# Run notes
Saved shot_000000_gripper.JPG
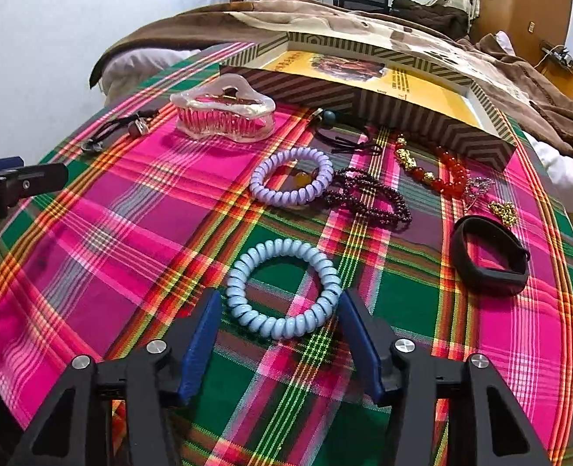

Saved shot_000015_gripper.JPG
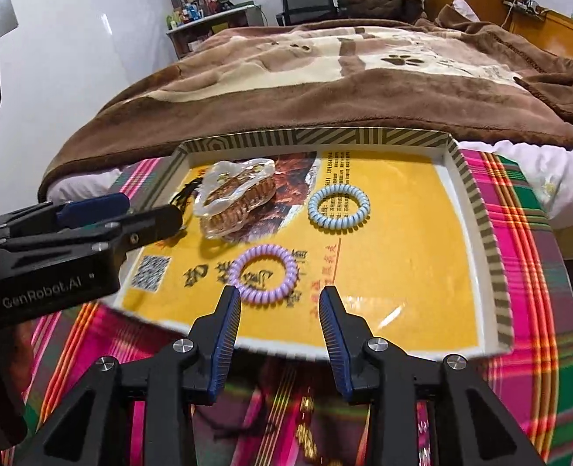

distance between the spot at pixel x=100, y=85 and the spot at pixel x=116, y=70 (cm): 19
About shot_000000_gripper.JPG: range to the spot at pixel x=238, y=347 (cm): 11
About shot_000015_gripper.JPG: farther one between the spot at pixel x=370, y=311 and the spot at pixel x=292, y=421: spot at pixel x=370, y=311
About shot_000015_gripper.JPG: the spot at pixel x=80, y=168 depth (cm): 46
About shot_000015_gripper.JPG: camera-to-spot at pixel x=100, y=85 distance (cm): 116
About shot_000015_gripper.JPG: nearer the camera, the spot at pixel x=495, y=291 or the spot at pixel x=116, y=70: spot at pixel x=495, y=291
